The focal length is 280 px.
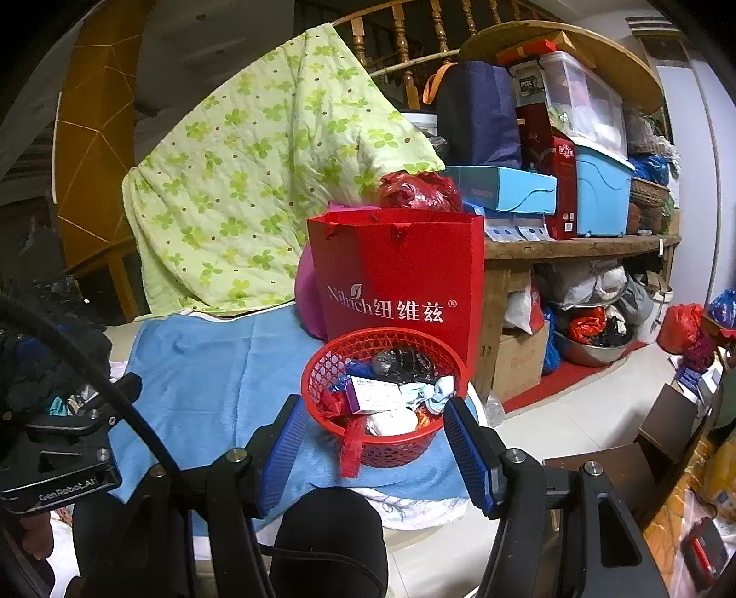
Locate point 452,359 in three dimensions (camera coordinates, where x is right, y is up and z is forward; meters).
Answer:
(0.123, -0.054, 0.426)

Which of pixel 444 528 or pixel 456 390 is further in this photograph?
pixel 444 528

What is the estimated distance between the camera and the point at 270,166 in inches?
41.91

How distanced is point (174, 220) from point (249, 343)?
81.9cm

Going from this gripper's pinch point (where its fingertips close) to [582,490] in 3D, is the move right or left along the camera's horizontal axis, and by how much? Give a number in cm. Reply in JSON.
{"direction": "right", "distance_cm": 6.1}

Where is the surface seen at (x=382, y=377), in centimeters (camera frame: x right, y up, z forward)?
(1.5, -9.0, 46.7)

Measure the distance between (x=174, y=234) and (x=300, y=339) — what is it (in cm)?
88.6

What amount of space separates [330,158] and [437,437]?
879 millimetres

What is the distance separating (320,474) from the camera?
0.377 m

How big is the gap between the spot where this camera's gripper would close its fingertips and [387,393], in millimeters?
262

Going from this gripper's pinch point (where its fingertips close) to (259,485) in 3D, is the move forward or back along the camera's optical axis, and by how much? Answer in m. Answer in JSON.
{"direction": "back", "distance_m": 0.062}

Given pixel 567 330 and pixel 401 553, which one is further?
pixel 567 330

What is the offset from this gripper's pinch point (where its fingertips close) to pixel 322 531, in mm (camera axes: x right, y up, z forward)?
(-67, -232, 162)

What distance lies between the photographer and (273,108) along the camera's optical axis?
96.2cm

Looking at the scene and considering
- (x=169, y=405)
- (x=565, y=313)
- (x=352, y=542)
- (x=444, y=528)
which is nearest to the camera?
(x=352, y=542)

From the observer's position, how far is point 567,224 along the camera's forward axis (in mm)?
655

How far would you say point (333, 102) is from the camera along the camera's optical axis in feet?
2.735

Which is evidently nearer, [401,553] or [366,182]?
[401,553]

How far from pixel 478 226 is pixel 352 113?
0.755 metres

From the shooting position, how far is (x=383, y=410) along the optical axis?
0.365m

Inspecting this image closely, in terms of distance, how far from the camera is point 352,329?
1.939ft

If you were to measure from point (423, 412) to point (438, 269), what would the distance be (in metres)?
0.219

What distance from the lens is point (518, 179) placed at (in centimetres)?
55.3

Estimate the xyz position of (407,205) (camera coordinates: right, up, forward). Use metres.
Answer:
(0.076, 0.259, 0.577)

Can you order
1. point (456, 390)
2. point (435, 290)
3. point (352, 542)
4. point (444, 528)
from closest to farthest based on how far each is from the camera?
point (352, 542), point (456, 390), point (435, 290), point (444, 528)

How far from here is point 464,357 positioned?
19.25 inches

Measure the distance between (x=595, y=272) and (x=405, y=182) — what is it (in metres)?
0.924
